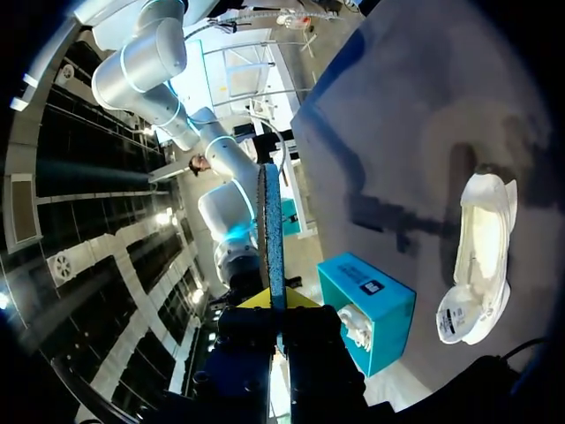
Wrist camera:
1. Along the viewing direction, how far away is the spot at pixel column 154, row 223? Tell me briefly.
Approximately 5.82 m.
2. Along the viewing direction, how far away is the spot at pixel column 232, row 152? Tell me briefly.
Approximately 0.44 m.
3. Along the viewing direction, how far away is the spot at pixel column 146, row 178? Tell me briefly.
Approximately 5.39 m.
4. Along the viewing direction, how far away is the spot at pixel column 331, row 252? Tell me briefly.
Approximately 0.87 m.
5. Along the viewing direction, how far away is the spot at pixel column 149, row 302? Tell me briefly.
Approximately 4.12 m.
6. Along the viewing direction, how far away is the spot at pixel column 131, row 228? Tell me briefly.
Approximately 4.37 m.
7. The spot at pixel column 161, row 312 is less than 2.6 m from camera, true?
No
